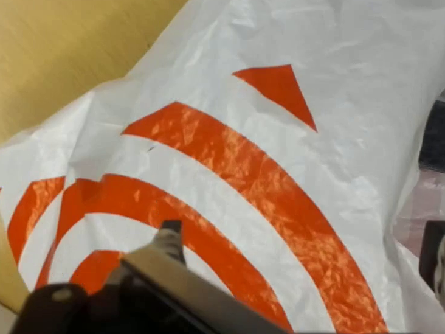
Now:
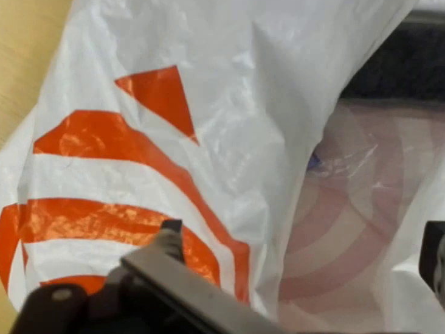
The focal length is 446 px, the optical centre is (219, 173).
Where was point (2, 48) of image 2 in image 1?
[14, 15]
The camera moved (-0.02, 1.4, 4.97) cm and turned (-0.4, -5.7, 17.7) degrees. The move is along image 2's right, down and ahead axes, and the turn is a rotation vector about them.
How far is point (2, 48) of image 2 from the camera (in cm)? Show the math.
In image 1: (14, 15)
Lens distortion: small
Without the rotation = (14, 15) rotated by (0.4, 5.7, -17.7) degrees = (28, 79)
Shift in y = 79 - 48 = 31 px
Pixels from centre = 79 - 173 = -94 px
Depth = (focal length * move down - pixels from centre * move ahead) / shift = (446 * 1.4 - (-94) * 4.97) / 31 = (624.4 - (-467.18)) / 31 = 1091.58 / 31 = 35.2 cm
